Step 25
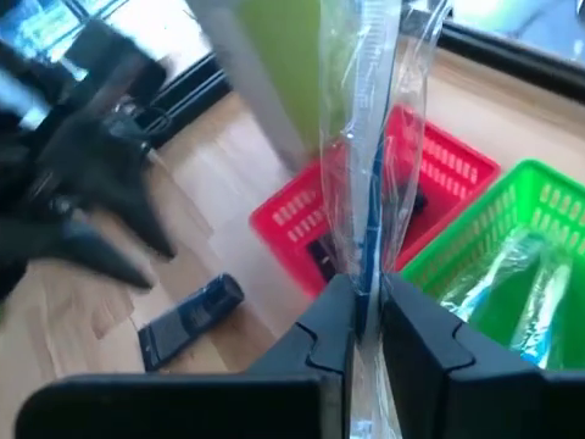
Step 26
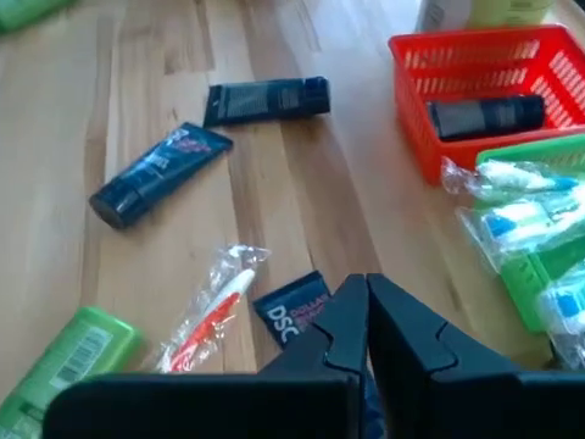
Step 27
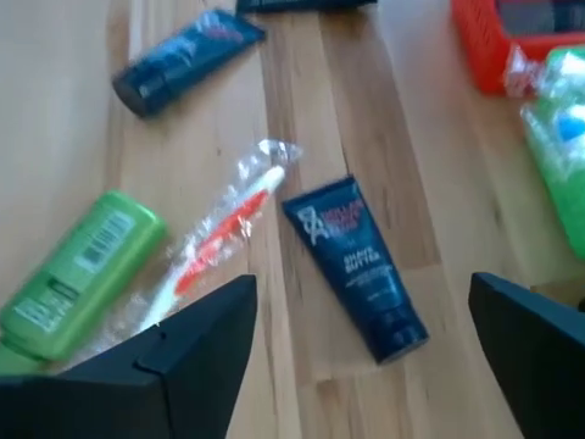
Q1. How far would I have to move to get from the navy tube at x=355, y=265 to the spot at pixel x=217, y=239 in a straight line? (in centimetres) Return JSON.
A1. {"result_cm": 7.6}

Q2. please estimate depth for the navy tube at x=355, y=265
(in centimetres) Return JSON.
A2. {"result_cm": 19.4}

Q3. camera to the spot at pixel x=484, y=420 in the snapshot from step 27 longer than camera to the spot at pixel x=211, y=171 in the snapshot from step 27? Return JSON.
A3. {"result": false}

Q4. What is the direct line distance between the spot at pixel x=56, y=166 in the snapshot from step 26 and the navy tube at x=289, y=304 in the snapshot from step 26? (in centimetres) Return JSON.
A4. {"result_cm": 20.2}

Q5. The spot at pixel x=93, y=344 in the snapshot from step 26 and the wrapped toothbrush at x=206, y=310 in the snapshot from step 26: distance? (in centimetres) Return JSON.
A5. {"result_cm": 5.8}

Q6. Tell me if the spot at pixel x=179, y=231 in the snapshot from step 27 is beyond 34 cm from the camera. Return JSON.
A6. {"result": false}

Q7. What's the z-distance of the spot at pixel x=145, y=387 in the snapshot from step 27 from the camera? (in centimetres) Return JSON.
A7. {"result_cm": 5.6}

